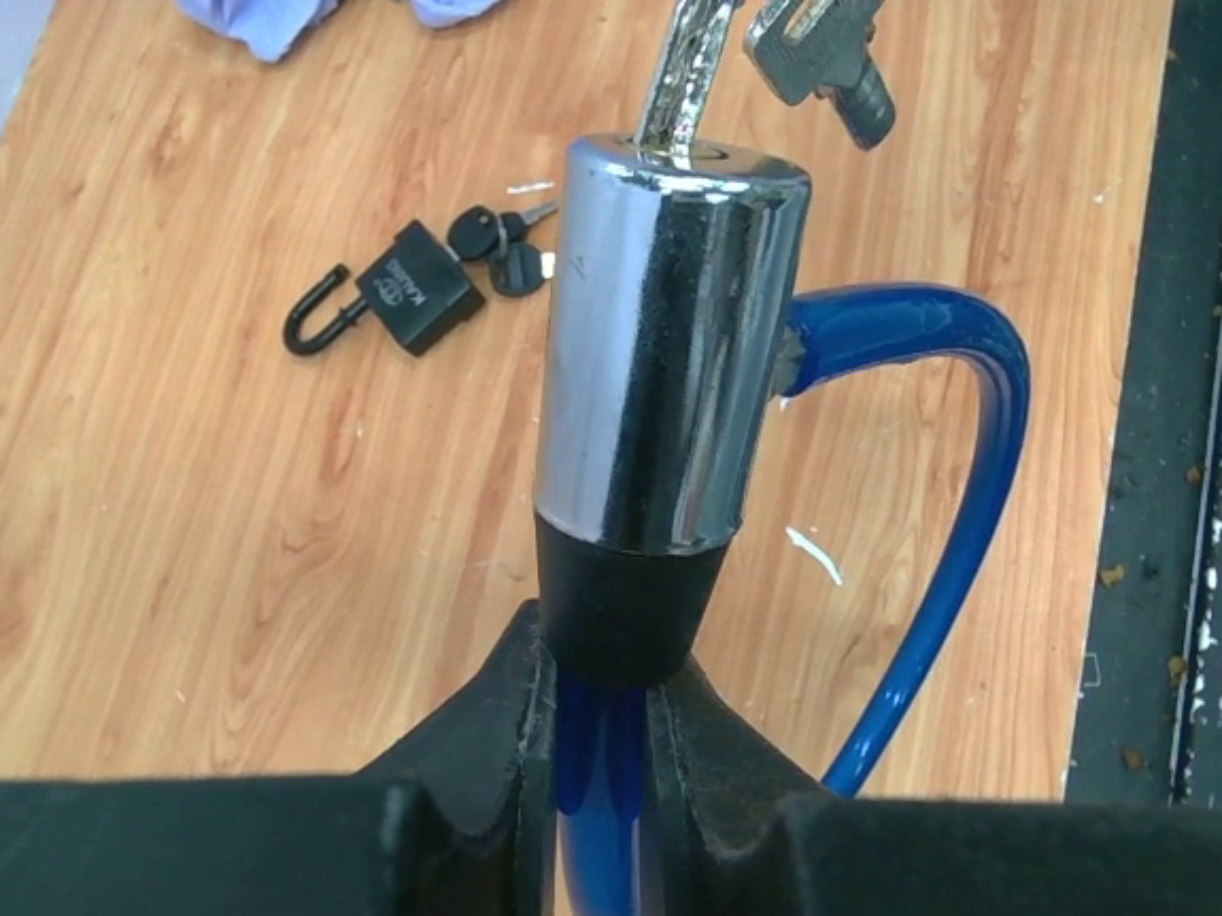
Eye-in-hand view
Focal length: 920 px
Which side is the black padlock on compared to the chrome cylinder in the image, right or left?
Left.
If the robot picked up the black padlock, would it need to carry it left or right to reach the key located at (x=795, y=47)?
Right.
On screen, must the chrome cylinder move down or up to reach the key?
Up.
Compared with 9.5mm, is the chrome cylinder wider?
Yes.
